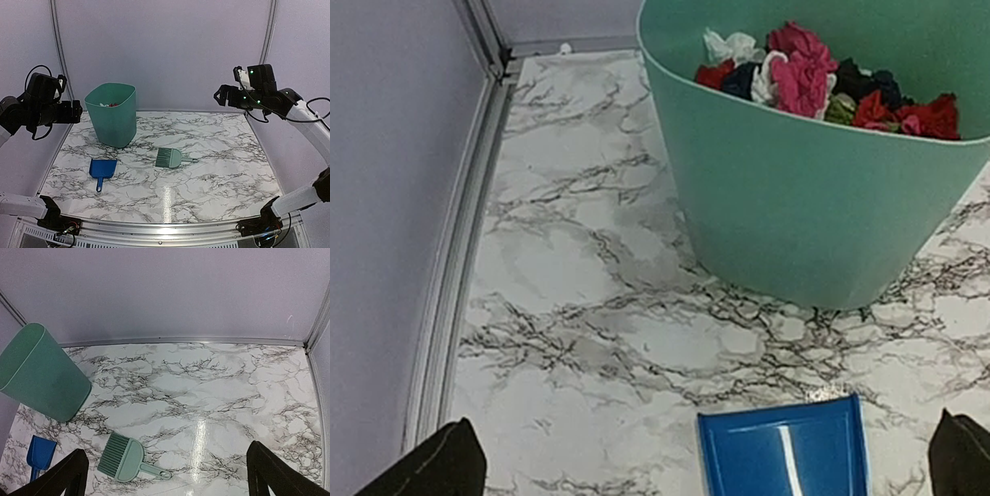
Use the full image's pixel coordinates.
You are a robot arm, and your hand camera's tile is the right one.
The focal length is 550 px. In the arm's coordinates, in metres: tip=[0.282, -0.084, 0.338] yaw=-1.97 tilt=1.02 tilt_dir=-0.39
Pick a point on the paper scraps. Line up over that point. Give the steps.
Paper scraps: at (808, 81)
Where the gripper would land: (723, 490)
Error right in the picture ≈ 0.065 m
Error up in the picture ≈ 0.237 m
Picture right, in the arm's axes = (cos(yaw), sin(yaw)) = (cos(-1.97), sin(-1.97)) = (-0.389, -0.921)
Picture up, in the arm's axes = (-sin(yaw), cos(yaw)) = (0.921, -0.389)
Move = error right × picture right + error up × picture up = 0.065 × (-0.389, -0.921) + 0.237 × (0.921, -0.389) = (0.193, -0.152) m
Target = tip + move = (0.282, -0.084) + (0.193, -0.152) = (0.475, -0.236) m
Distance to move = √(0.193² + (-0.152)²) = 0.246 m
Lined up to begin with (within 0.02 m)? 0.246 ≥ 0.02, so no
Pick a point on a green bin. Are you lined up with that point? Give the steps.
Green bin: at (821, 206)
Where the gripper would land: (723, 490)
Error right in the picture ≈ 0.058 m
Error up in the picture ≈ 0.138 m
Picture right, in the arm's axes = (cos(yaw), sin(yaw)) = (cos(-1.97), sin(-1.97)) = (-0.389, -0.921)
Picture up, in the arm's axes = (-sin(yaw), cos(yaw)) = (0.921, -0.389)
Move = error right × picture right + error up × picture up = 0.058 × (-0.389, -0.921) + 0.138 × (0.921, -0.389) = (0.105, -0.107) m
Target = tip + move = (0.282, -0.084) + (0.105, -0.107) = (0.387, -0.191) m
Distance to move = √(0.105² + (-0.107)²) = 0.150 m
Lined up (within 0.02 m)? 0.150 ≥ 0.02, so no
